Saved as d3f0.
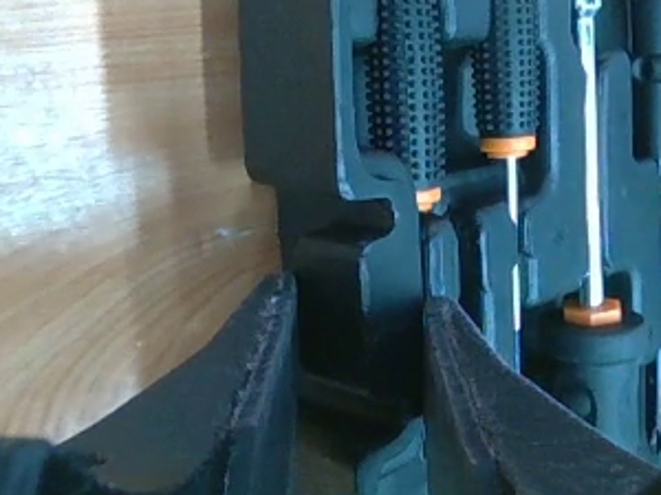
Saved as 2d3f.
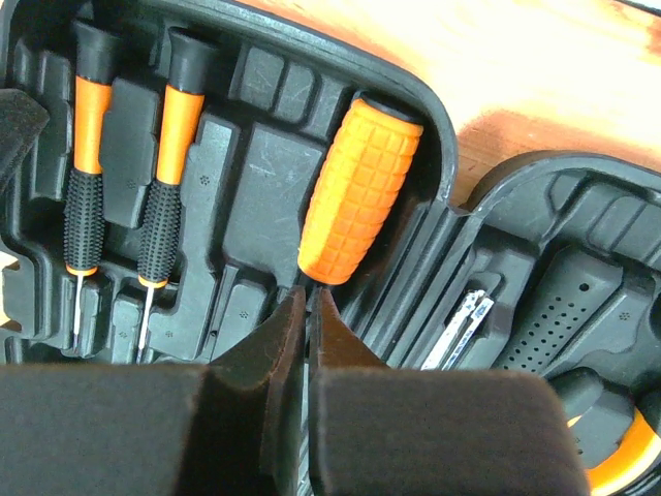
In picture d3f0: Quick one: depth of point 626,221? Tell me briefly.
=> That's 19.7 cm.
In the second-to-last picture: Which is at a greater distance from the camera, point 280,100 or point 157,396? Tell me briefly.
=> Point 280,100, it's more distant.
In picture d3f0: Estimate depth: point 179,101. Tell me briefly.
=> 15.8 cm from the camera.
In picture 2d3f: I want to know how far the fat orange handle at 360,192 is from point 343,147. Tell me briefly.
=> approx 1.4 cm
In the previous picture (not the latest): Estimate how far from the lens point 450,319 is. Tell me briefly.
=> Estimated at 12.5 cm.
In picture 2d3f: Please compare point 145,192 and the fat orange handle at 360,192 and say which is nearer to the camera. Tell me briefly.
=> The fat orange handle at 360,192 is closest.
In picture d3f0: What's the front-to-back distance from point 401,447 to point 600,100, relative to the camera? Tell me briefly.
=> Around 3.9 cm, I think.
